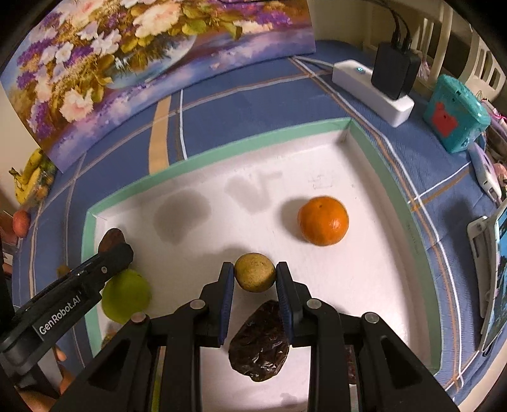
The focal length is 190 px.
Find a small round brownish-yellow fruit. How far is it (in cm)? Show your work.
Pixel: (254, 271)
Edge pixels: (255, 252), (255, 292)
Apparent span = 292 - 252 = 40 px
Physical span ≈ 2.4 cm
Distance = focal length * physical span / apparent span = 190 * 2.4 / 40 = 11.4 cm
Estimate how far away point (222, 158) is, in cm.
15.9
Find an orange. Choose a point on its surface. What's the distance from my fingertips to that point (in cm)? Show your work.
Where the fingertips would meet: pixel (254, 271), depth ≈ 12.9 cm
Orange: pixel (323, 219), depth ≈ 11.5 cm
Forward = object depth - fingertip depth = 11.5 - 12.9 = -1.4 cm
Right of the fingertips ≈ 4.2 cm
Down from the fingertips ≈ -3.5 cm
Total distance = sqrt(forward^2 + right^2 + down^2) = sqrt((-1.4)^2 + 4.2^2 + (-3.5)^2) = 5.6 cm
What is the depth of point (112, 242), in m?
0.14
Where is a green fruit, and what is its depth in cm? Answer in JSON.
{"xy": [127, 293], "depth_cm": 11.8}
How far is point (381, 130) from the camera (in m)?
0.17
